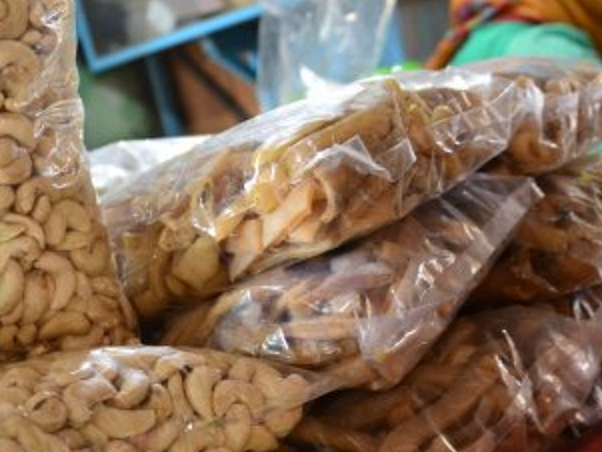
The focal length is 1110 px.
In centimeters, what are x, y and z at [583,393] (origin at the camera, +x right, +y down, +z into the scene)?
(24, 15, 98)

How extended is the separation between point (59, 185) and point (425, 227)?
30cm

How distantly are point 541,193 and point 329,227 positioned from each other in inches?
12.2

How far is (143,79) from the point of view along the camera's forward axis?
4.60 m

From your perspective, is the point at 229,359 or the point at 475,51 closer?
the point at 229,359

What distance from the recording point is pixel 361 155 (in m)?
0.82

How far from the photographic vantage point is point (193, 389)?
2.36ft

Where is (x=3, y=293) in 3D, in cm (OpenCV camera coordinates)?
(-20, 4, 73)

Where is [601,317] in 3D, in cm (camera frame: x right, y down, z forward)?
(28, 9, 107)

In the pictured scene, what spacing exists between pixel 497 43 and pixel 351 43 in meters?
0.48

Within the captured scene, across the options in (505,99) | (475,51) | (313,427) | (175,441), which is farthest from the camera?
(475,51)

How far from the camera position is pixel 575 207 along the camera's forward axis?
108 centimetres

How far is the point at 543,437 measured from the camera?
927 mm

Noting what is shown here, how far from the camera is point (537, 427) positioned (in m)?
0.92

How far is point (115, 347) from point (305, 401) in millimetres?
138

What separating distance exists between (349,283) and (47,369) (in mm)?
239

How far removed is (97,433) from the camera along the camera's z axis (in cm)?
66

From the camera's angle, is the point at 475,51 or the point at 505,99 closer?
the point at 505,99

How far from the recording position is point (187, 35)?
4.03m

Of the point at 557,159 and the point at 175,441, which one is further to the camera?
the point at 557,159

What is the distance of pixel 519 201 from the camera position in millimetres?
1000

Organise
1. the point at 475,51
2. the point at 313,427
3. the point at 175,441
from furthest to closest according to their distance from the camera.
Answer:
the point at 475,51 > the point at 313,427 > the point at 175,441

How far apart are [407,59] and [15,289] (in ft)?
10.5
